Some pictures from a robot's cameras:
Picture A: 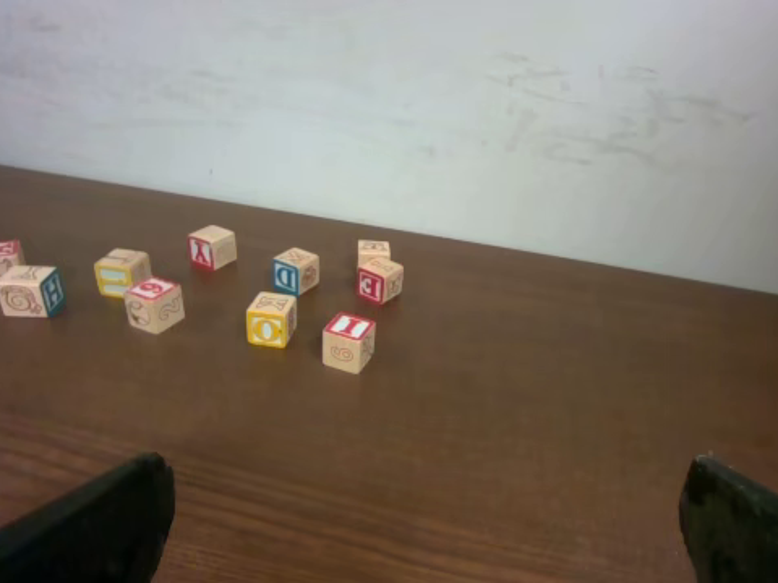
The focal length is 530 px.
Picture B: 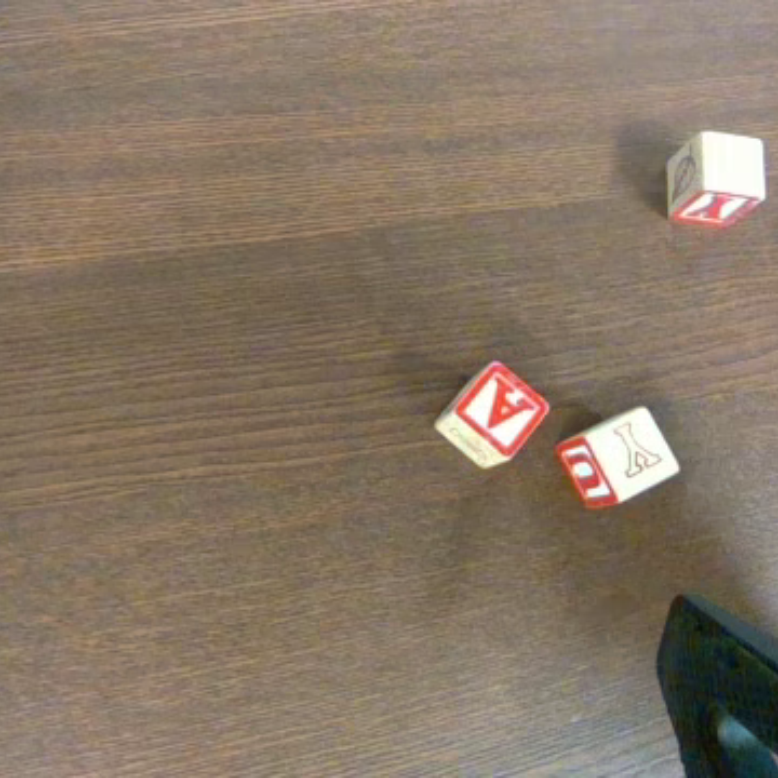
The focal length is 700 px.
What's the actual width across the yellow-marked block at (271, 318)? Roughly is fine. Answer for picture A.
approx. 36 mm
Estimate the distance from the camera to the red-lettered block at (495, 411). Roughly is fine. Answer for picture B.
approx. 280 mm
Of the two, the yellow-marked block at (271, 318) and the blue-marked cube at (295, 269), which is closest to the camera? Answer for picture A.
the yellow-marked block
